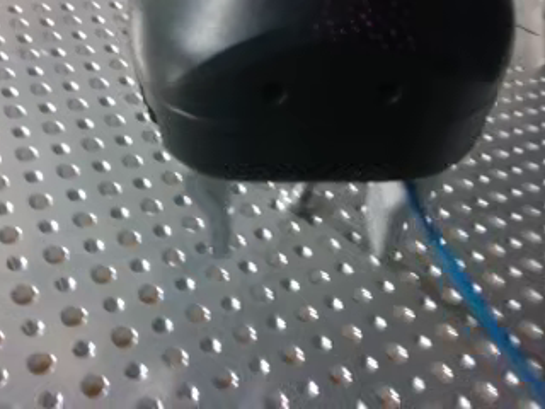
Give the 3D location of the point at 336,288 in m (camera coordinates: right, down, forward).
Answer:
(0.028, 0.037, 0.225)

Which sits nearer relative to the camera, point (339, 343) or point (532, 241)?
point (339, 343)

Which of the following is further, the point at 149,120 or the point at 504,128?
the point at 504,128

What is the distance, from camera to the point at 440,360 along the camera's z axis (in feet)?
0.707

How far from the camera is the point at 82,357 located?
180 mm

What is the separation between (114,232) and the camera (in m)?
0.215

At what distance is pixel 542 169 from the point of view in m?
0.316

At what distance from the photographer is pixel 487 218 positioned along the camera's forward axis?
0.277m

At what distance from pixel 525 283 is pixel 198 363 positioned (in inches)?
6.51

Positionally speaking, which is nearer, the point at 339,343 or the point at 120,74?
the point at 339,343

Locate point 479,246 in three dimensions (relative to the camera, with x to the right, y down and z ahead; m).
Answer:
(0.104, 0.021, 0.263)

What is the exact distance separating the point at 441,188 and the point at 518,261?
0.053 metres

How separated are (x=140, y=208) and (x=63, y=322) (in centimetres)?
6.0

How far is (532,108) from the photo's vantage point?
358 mm

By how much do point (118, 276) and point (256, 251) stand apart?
6.0 cm

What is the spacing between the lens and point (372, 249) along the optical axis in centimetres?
24.3

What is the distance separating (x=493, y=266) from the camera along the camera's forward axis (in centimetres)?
25.6
